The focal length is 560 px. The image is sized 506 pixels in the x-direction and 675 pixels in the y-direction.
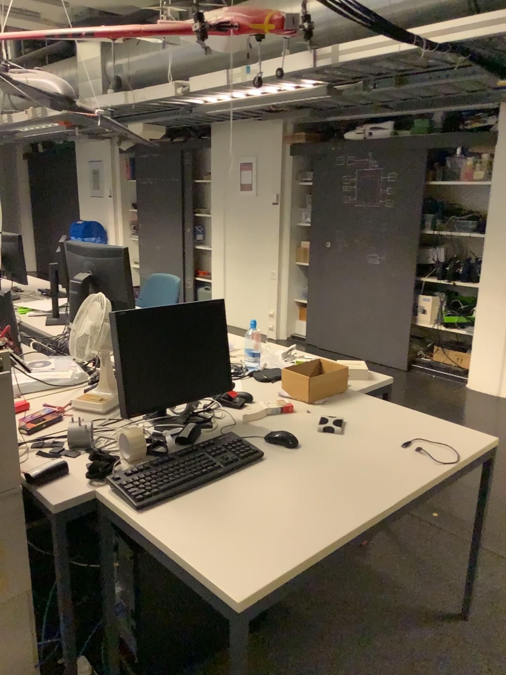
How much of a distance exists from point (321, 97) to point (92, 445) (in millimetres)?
2648

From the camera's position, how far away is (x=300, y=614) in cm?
206

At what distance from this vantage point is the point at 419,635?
2.00m

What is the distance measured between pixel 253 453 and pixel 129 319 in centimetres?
57

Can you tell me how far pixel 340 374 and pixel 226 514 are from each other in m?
1.03

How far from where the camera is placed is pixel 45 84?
9.64ft

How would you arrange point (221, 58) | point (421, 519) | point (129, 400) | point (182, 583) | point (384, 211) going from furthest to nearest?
point (384, 211), point (421, 519), point (221, 58), point (129, 400), point (182, 583)

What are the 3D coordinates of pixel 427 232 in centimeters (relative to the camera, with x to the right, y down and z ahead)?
(147, -82, 470)

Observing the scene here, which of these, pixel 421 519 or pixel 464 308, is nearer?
pixel 421 519

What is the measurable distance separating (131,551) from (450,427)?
1145mm

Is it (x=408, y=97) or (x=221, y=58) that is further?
(x=408, y=97)

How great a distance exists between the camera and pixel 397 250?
4934 millimetres

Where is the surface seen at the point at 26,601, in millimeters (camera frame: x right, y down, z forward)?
(-681, 818, 1689)

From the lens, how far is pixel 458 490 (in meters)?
3.04

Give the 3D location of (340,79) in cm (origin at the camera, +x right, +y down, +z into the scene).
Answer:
(48, -136, 304)

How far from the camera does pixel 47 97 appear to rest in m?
3.01

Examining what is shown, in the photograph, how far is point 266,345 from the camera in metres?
2.76

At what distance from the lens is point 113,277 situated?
115 inches

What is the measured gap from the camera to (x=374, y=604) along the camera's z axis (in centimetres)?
214

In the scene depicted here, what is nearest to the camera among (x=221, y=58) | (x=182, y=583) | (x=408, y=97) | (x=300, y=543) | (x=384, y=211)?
(x=300, y=543)

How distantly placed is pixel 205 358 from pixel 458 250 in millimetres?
3322

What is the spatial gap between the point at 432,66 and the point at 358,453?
79.0 inches
